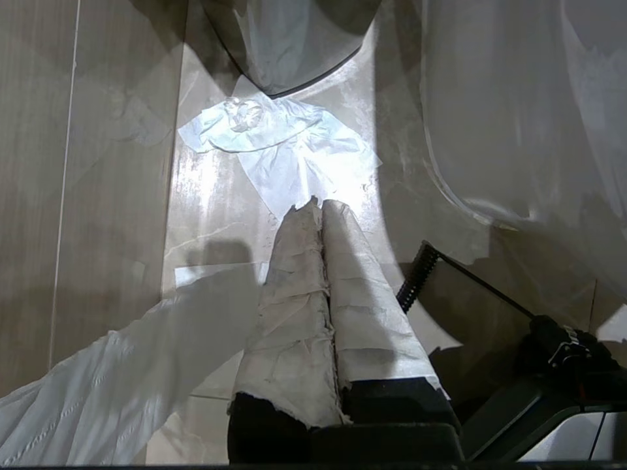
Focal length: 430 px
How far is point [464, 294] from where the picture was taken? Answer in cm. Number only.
62.0
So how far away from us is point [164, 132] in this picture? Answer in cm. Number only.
53.7
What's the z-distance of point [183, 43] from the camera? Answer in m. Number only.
0.577
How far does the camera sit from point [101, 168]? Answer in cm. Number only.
36.6
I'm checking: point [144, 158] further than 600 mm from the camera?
no
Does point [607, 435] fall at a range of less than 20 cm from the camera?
no
